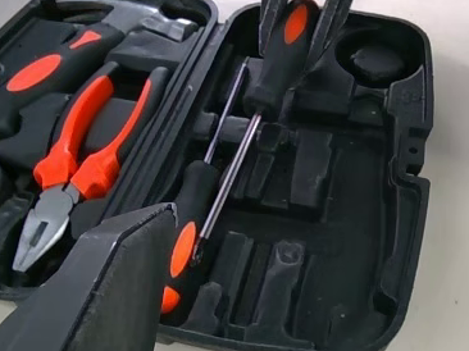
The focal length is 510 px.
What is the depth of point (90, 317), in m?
0.064
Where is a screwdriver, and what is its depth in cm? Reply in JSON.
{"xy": [201, 174], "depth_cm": 26.8}
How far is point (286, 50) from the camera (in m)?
0.295
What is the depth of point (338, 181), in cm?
28.4
